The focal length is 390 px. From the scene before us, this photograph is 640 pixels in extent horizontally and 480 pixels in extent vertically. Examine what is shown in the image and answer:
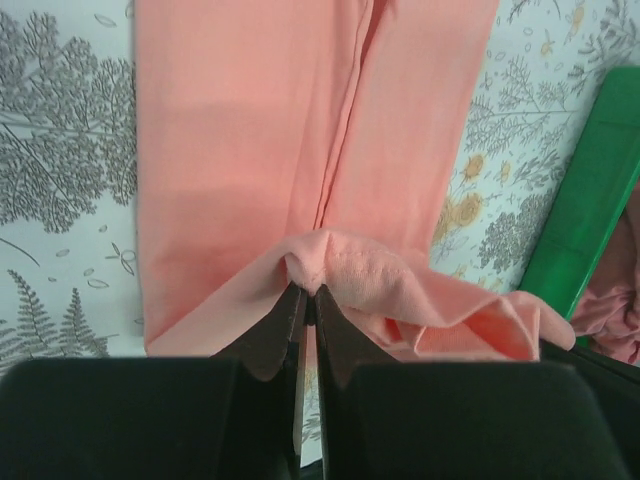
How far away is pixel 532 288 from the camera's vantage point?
1.388 ft

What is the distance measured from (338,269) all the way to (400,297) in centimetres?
3.2

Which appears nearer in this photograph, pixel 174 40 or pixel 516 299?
pixel 174 40

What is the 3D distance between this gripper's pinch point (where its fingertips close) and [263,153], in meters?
0.101

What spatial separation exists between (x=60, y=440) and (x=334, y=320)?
0.254 ft

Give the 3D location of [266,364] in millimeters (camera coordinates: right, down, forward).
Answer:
(-9, 23, 73)

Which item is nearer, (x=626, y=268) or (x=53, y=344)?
(x=53, y=344)

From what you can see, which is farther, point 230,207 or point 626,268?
point 626,268

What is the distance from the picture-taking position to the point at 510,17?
0.906 feet

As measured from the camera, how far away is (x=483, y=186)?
1.101ft

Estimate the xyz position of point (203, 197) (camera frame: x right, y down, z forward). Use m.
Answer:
(-0.059, -0.025, 0.211)

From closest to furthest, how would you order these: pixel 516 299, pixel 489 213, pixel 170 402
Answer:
pixel 170 402
pixel 516 299
pixel 489 213

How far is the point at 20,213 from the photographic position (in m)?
0.172

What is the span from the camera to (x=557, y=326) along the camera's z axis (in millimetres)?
201

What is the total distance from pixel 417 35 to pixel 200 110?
0.474ft

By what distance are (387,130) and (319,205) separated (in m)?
0.068

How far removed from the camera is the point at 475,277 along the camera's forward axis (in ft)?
1.264

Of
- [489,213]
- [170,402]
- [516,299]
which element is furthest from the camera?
[489,213]

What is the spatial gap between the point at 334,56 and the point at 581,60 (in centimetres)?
25.8

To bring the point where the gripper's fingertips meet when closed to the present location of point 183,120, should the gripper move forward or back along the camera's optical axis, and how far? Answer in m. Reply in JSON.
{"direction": "forward", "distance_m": 0.042}

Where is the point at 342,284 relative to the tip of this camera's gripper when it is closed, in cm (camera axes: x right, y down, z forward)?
(1.3, -0.2, 0.5)

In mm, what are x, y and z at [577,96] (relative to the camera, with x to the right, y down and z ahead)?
(244, -135, 356)

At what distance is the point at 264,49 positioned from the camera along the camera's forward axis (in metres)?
0.199

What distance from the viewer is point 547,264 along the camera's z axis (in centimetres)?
40.8

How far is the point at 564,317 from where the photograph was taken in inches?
15.32

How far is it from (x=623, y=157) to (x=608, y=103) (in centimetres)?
5.6

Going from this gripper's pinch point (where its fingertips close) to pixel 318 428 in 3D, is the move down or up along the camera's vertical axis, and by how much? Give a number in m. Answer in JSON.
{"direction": "down", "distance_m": 0.147}
